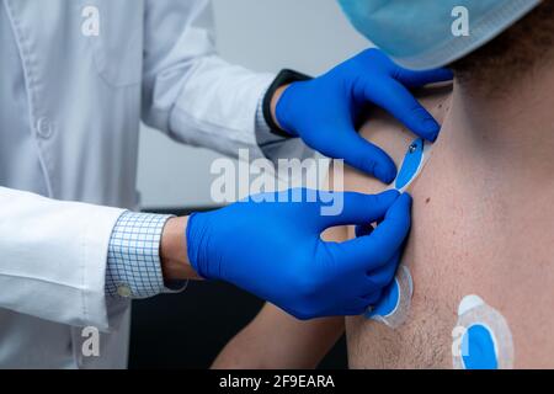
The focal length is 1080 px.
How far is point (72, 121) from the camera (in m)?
1.102
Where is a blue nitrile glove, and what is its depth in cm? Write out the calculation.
Location: (301, 251)
Endpoints: (187, 246), (399, 254)
Size in pixels = sqrt((399 - 187)^2 + (254 - 246)^2) = 212 px
True size: about 17.6 cm
Depth = focal length * true size / size in pixels = 1080 * 17.6 / 212 = 89.7 cm
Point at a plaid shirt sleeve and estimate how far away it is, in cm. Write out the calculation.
Location: (137, 257)
Endpoints: (133, 297), (139, 213)
Size in pixels = sqrt((139 - 133)^2 + (297 - 213)^2) = 84 px
True size: about 7.2 cm
Depth = focal length * true size / size in pixels = 1080 * 7.2 / 84 = 92.6 cm
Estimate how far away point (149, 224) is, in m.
0.930
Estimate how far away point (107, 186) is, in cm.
115.7
